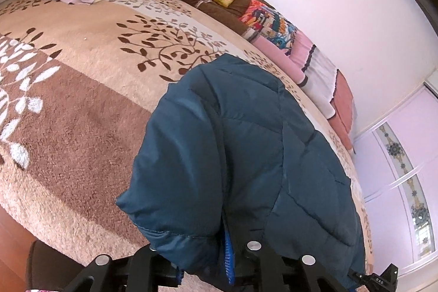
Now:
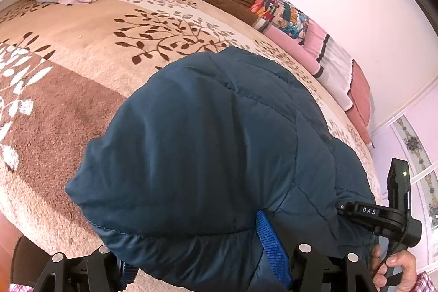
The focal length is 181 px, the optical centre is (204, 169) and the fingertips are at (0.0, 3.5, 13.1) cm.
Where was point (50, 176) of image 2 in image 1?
[64, 175]
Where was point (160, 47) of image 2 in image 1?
[162, 56]
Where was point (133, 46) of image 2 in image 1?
[137, 53]
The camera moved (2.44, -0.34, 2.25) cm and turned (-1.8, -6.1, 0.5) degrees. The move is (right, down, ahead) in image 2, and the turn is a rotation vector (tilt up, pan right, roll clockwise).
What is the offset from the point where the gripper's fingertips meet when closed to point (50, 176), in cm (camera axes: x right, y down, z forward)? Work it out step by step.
Same point in image 1: (64, 175)
Lens distortion: too large to triangulate
Depth ~ 11.1 cm
Right of the camera ~ -13.1 cm
Down from the camera ~ 0.6 cm
From the fingertips = (right, down, depth) - fingertips = (-13.1, 0.6, 11.1) - (0.0, 3.5, 13.1) = (-13.1, -2.9, -2.0) cm
Between the fingers? no
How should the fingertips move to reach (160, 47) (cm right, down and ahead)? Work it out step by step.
Same point in image 1: (162, 56)
Lens distortion: noticeable, but triangulation still works here
Without the rotation = (162, 56) rotated by (1.8, 6.1, -0.5) degrees = (180, 51)
Shift in x = 180 - 160 = 20 px
Pixels from centre = 180 - 204 = -24 px
Depth = (focal length * move right - pixels from centre * move ahead) / shift = (181 * 2.44 - (-24) * 2.25) / 20 = (441.64 - (-54)) / 20 = 495.64 / 20 = 24.8 cm
Right of the camera ~ -7.4 cm
Down from the camera ~ -20.5 cm
From the fingertips = (right, down, depth) - fingertips = (-7.4, -20.5, 24.8) - (0.0, 3.5, 13.1) = (-7.4, -24.0, 11.7) cm
Between the fingers? no
